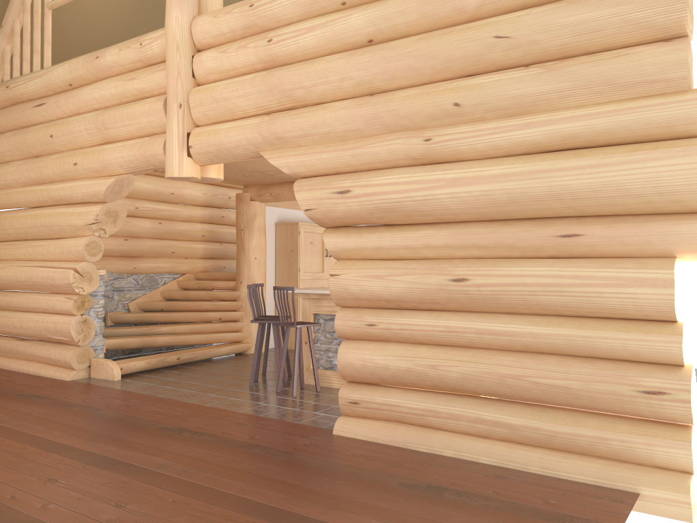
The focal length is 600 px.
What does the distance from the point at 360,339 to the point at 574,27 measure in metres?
3.17

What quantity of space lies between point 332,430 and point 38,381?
15.4 feet

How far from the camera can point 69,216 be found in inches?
333

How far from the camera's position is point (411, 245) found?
538 cm

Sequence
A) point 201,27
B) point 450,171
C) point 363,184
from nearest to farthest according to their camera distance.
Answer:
point 450,171 < point 363,184 < point 201,27

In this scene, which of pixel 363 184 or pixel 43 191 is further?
pixel 43 191

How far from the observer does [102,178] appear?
8.00 meters

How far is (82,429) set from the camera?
5.77m

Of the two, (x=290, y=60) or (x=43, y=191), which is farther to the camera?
(x=43, y=191)

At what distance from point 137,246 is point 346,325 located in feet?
20.0

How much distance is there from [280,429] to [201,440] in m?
0.77

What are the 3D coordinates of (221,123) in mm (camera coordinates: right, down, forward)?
(-1422, -1544, 6760)

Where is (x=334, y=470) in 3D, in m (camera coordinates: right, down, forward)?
(-0.11, 1.60, 4.61)

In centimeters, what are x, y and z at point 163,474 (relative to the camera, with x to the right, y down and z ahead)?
(-138, 159, 452)

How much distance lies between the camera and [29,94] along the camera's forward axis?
9.11m

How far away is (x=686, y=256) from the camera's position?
13.9 feet

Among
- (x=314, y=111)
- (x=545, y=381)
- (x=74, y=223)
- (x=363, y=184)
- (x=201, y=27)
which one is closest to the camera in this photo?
(x=545, y=381)

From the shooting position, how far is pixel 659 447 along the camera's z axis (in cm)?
417

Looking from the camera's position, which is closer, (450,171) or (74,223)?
(450,171)

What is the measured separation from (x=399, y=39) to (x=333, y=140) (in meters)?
1.11

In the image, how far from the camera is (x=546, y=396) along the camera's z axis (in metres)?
4.62

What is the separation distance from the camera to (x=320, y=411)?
651cm

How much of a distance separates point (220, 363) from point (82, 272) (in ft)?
8.59
